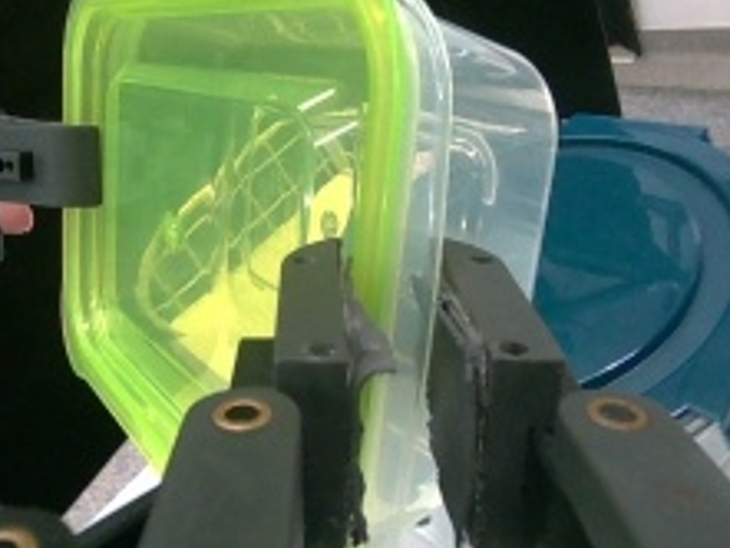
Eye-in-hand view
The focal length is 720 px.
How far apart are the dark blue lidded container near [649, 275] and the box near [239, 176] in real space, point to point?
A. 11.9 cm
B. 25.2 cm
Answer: A
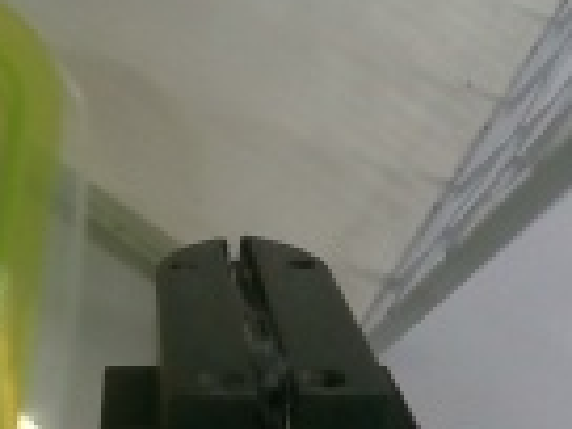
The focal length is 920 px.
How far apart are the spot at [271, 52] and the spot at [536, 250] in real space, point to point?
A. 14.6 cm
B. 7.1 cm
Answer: B
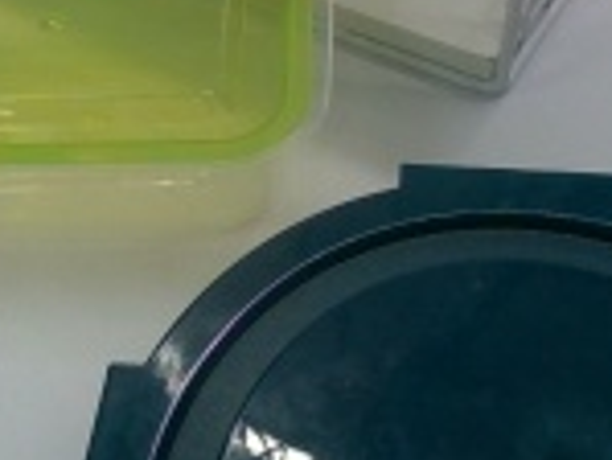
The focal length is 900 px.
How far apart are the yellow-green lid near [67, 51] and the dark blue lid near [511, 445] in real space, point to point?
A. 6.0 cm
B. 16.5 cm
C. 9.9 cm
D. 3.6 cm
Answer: B
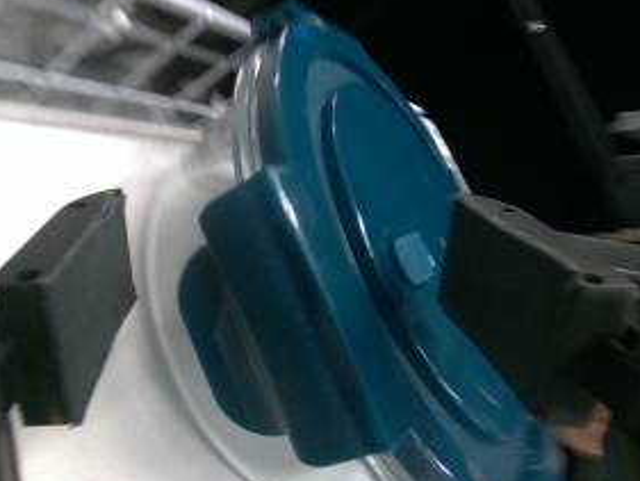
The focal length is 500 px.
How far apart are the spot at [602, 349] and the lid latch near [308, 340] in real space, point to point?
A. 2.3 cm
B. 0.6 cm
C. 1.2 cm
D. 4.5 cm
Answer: D
